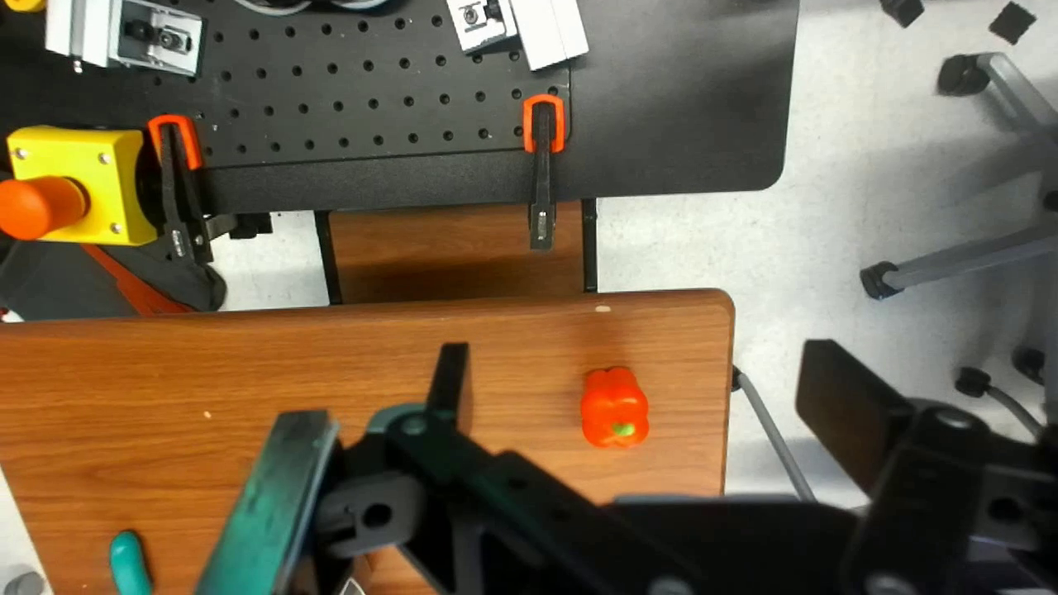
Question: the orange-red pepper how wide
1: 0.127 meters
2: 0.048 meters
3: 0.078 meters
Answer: 2

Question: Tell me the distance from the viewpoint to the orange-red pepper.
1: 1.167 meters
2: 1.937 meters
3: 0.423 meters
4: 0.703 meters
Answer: 3

